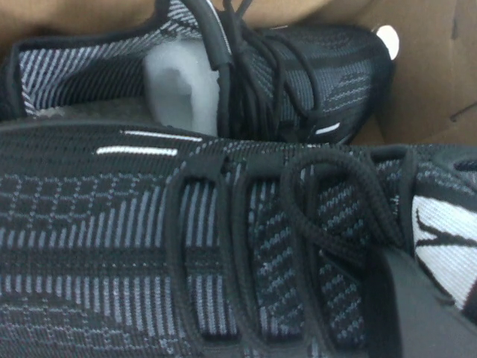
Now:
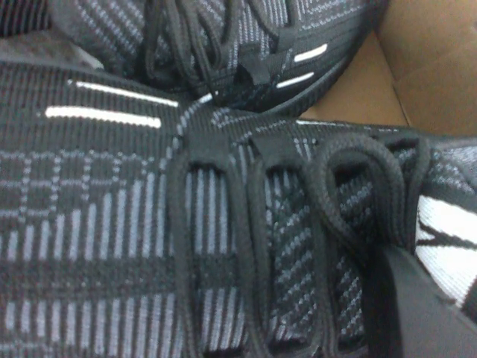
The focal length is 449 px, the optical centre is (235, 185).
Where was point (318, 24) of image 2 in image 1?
[334, 109]
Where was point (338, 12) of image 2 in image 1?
[349, 100]
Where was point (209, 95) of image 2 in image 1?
hidden
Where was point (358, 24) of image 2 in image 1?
[363, 109]
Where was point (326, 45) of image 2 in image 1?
[339, 123]
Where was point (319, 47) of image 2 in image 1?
[334, 124]
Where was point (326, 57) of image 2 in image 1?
[339, 131]
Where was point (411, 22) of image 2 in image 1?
[403, 109]
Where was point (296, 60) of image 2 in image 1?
[317, 133]
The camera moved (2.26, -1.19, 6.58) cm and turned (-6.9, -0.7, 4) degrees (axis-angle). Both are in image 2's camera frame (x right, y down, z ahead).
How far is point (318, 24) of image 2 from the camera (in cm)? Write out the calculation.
Same point in image 1: (334, 109)
Lens distortion: small
Corrected for the turn = (334, 109) rotated by (6.9, 0.7, -4) degrees = (335, 44)
Shift in y = 44 − 24 = 20 px
Pixels from centre = 44 − 185 = -141 px
Depth = (focal length × move down − pixels from centre × move ahead) ÷ shift = (449 × (-1.19) − (-141) × 6.58) ÷ 20 = (-534.31 − (-927.78)) ÷ 20 = 393.47 ÷ 20 = 19.7 cm
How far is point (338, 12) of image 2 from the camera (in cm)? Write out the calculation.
Same point in image 1: (349, 100)
Lens distortion: small
Corrected for the turn = (349, 100) rotated by (6.9, 0.7, -4) degrees = (350, 34)
Shift in y = 34 − 12 = 22 px
Pixels from centre = 34 − 185 = -151 px
Depth = (focal length × move down − pixels from centre × move ahead) ÷ shift = (449 × (-1.19) − (-151) × 6.58) ÷ 22 = (-534.31 − (-993.58)) ÷ 22 = 459.27 ÷ 22 = 20.9 cm
